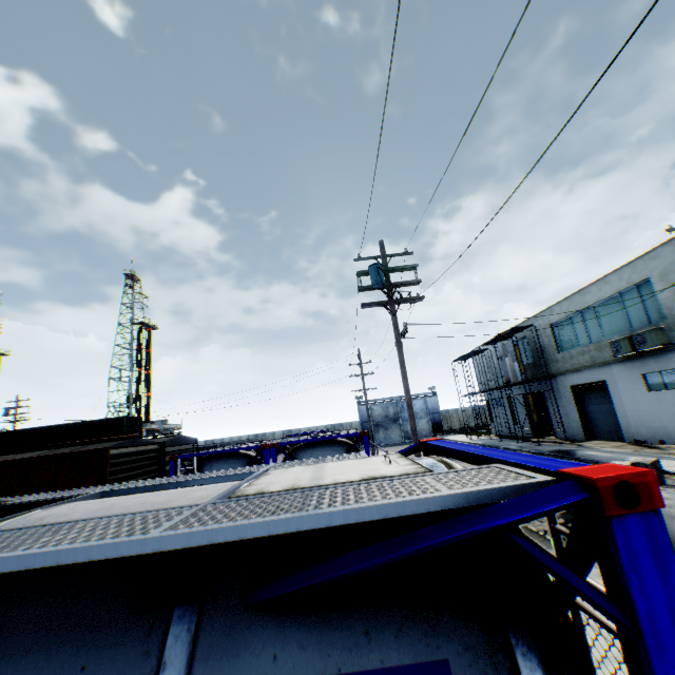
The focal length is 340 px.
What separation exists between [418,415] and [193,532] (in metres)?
49.3

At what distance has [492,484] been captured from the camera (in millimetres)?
1560

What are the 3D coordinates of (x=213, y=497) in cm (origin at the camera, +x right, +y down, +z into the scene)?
(-78, 101, 213)

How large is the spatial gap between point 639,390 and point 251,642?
25.1m

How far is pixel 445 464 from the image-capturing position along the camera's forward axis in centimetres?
239

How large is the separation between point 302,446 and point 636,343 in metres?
19.0

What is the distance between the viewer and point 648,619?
115 cm

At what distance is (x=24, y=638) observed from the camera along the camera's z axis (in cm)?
148

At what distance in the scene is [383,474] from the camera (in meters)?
2.19

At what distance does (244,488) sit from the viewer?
91.3 inches

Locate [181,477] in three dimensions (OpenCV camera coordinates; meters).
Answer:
(-1.73, 1.55, 3.75)

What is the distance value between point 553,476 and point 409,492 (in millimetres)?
646

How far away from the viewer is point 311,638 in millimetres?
1393

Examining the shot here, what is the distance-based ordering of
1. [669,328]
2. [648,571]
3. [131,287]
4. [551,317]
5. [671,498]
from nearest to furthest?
1. [648,571]
2. [671,498]
3. [669,328]
4. [551,317]
5. [131,287]

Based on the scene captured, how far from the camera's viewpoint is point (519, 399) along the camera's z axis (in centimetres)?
3216

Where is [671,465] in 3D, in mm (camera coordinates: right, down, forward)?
(13739, 5274, 13891)

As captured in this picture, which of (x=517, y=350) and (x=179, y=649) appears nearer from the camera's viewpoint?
(x=179, y=649)

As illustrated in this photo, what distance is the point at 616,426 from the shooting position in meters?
21.6

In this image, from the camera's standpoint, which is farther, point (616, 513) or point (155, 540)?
point (155, 540)

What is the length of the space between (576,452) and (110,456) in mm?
23163

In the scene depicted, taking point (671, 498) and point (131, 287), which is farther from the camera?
point (131, 287)

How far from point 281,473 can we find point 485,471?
1743 mm

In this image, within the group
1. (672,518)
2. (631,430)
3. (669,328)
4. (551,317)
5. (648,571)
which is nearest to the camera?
(648,571)
